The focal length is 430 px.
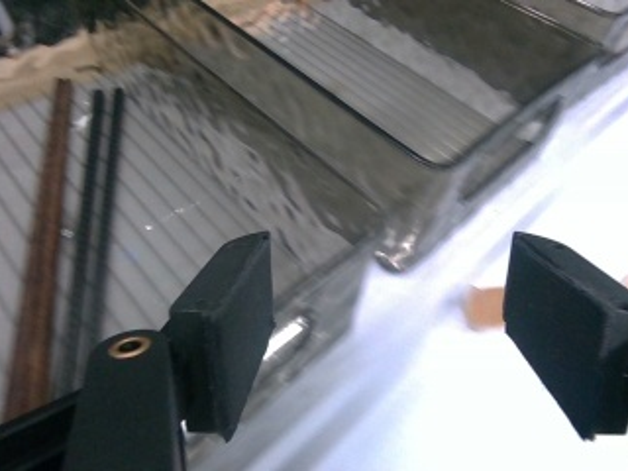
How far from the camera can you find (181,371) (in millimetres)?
71

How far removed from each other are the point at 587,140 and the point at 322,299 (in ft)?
0.85

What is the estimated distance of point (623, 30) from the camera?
25.7 cm

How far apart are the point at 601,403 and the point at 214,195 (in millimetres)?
204

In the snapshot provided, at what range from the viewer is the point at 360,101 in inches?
11.68

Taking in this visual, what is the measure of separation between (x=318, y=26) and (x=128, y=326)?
0.28m

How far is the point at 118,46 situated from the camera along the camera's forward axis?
25.9 centimetres

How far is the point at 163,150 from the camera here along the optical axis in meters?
0.26

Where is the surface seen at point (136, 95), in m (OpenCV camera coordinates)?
(-0.109, -0.087, 0.273)

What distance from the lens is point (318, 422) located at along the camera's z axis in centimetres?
17.1

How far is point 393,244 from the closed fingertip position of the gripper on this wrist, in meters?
0.09

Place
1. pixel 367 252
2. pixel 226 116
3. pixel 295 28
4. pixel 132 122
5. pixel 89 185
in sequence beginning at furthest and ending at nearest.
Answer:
pixel 295 28 > pixel 132 122 > pixel 89 185 > pixel 226 116 > pixel 367 252

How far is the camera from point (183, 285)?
0.670ft

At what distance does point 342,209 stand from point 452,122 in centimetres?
17.2

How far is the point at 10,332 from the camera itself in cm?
18.9

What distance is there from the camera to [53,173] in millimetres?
239

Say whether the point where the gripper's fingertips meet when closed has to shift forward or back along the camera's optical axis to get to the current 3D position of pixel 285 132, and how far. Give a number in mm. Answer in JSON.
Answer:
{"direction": "forward", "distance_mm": 49}

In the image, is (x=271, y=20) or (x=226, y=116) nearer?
(x=226, y=116)

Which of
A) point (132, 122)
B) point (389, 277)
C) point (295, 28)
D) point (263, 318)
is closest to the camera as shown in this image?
point (263, 318)

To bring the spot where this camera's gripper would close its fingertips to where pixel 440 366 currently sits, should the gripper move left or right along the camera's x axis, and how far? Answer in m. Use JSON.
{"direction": "right", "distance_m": 0.037}

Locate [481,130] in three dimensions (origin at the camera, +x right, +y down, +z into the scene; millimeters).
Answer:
(116, -73, 285)

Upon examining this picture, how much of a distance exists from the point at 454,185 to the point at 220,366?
12.8cm

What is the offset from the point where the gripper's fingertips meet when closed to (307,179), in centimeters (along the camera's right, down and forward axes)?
(-2.2, -2.9, 5.2)

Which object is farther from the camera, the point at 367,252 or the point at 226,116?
the point at 226,116

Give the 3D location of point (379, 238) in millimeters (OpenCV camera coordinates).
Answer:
(22, 1, 137)

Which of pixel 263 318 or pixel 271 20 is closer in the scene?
pixel 263 318

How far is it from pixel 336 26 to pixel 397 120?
12.5 centimetres
